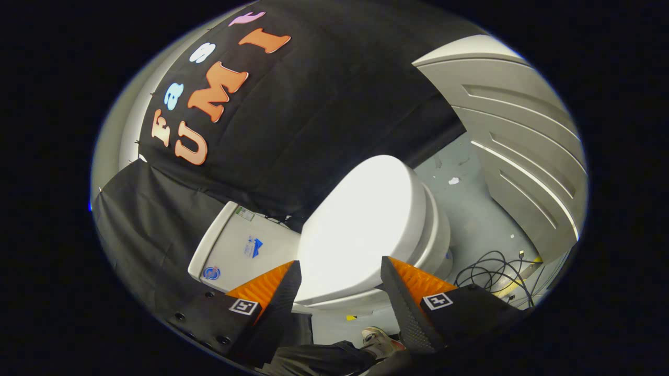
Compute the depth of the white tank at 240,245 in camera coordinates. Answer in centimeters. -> 41.9 cm
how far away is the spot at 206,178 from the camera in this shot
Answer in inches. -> 40.3 in
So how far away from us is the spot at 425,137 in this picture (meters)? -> 0.831 m
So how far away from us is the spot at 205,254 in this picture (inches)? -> 12.5 in
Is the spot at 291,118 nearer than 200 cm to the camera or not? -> yep
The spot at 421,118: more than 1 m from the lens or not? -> nope
